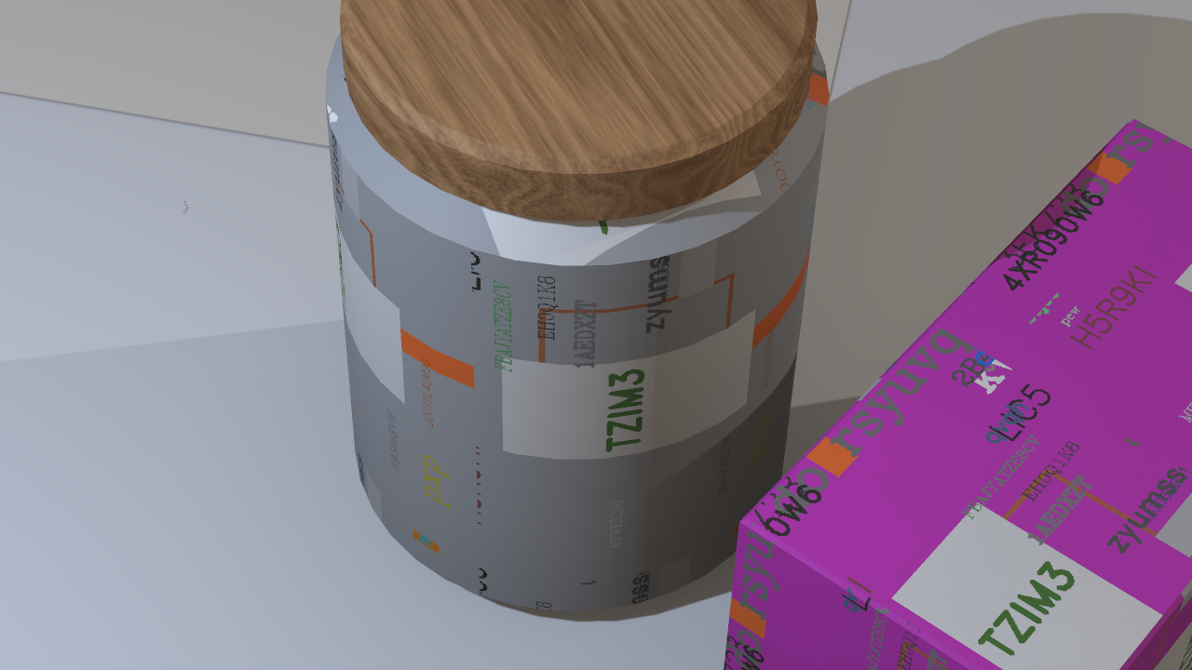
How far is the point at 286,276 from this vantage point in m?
0.554

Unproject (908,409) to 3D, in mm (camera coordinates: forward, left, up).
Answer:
(436, -55, -13)

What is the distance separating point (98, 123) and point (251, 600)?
0.473 ft

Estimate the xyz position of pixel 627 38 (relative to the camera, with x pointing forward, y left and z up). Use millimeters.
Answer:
(421, -5, 50)

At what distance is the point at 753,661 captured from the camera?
0.445 meters

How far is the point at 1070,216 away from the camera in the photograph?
468mm

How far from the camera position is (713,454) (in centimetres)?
46.6

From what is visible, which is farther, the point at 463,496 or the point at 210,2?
the point at 210,2

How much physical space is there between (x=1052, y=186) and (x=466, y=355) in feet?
0.637

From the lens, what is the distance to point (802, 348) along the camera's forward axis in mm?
543

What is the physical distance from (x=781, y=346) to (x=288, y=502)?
0.114m

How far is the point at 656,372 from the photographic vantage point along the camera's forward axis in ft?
1.438

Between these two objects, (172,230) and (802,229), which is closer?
(802,229)

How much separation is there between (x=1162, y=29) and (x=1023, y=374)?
20.2 centimetres

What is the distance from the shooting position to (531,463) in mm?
455

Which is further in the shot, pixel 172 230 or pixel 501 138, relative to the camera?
pixel 172 230

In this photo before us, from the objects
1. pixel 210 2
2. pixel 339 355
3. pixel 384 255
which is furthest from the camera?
pixel 210 2

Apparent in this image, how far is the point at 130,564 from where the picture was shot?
50.2 centimetres

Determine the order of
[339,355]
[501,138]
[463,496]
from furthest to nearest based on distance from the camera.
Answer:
[339,355] → [463,496] → [501,138]

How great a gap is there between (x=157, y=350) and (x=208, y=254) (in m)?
0.030

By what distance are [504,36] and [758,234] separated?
0.180 feet

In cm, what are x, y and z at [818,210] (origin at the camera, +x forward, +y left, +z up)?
(57.1, -5.1, 2.9)

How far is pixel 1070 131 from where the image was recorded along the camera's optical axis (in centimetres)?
59.0
